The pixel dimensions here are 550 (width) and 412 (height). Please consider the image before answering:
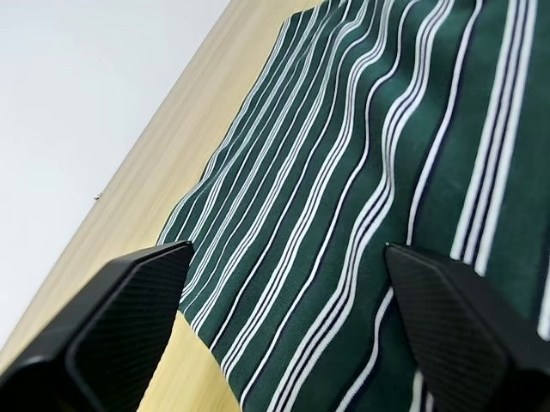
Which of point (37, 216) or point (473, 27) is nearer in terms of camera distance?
point (473, 27)

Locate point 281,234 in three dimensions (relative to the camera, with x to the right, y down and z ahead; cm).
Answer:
(0.1, 0.7, 14.4)

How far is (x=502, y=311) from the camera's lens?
2.13 inches

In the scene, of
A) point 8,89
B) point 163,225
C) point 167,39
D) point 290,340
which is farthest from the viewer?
point 167,39

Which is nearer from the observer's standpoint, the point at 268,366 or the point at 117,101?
the point at 268,366

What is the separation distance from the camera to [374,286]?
0.323ft

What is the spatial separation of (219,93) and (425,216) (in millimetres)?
345

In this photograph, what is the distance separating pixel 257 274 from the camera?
14.3 cm

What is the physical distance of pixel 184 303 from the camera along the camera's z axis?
0.176 metres

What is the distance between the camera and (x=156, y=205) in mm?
310

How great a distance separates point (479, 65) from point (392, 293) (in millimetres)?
97

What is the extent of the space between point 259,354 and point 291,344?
1.8 centimetres

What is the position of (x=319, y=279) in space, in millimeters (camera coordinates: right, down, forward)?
(18, 25, 115)

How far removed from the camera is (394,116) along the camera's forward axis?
12.1 cm

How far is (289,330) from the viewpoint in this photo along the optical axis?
11.3 centimetres

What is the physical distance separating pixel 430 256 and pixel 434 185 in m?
0.033

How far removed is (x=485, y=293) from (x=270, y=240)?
0.338 ft

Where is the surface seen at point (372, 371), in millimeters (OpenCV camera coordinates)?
(31, 49, 87)

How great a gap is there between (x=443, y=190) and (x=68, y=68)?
77.7 cm

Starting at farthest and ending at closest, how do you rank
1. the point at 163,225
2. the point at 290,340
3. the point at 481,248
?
the point at 163,225 → the point at 290,340 → the point at 481,248

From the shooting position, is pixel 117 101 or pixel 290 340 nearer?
pixel 290 340

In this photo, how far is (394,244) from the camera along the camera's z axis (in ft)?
0.316

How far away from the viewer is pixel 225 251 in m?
0.172
